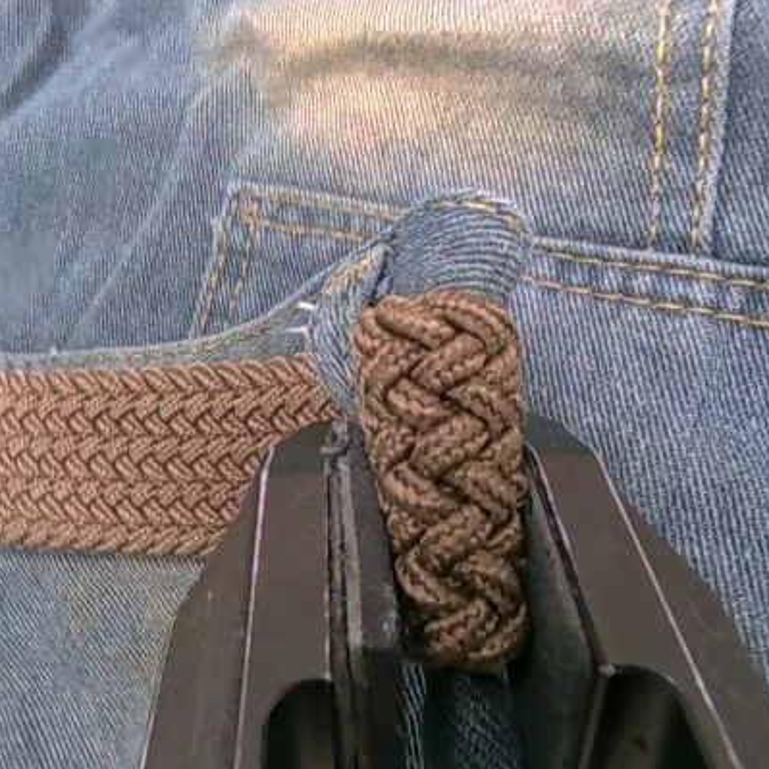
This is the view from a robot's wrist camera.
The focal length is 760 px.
- What would you say the width of the brown strap at (442, 394) is?
- roughly 1.4 cm
- how long is the brown strap at (442, 394) actually, not in the image
- It's about 3.6 cm long.
